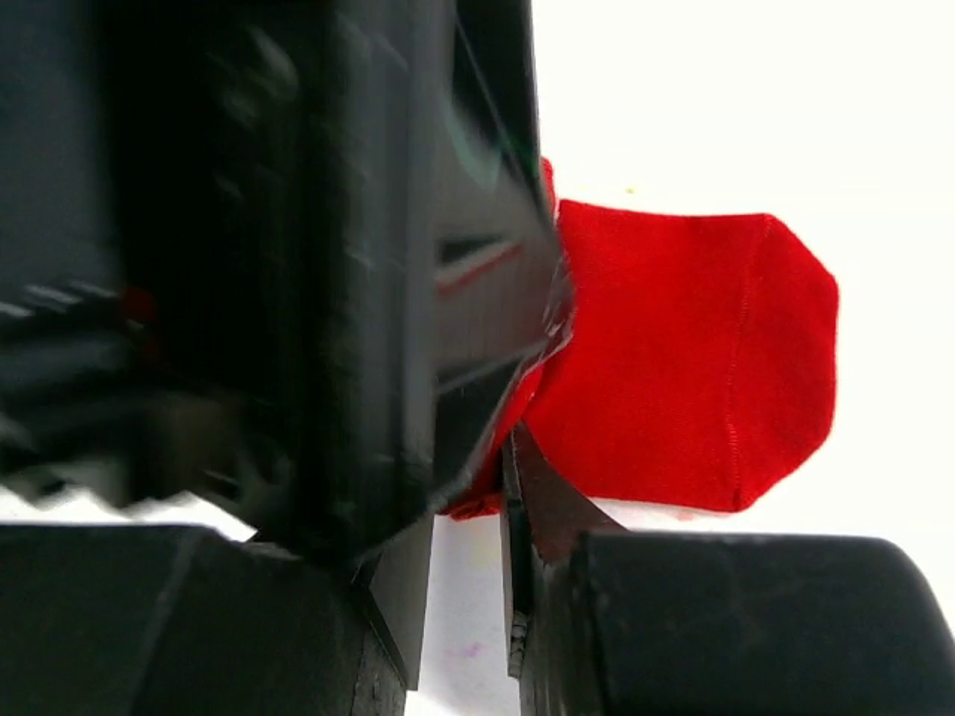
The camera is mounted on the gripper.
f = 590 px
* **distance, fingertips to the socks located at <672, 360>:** 58 millimeters.
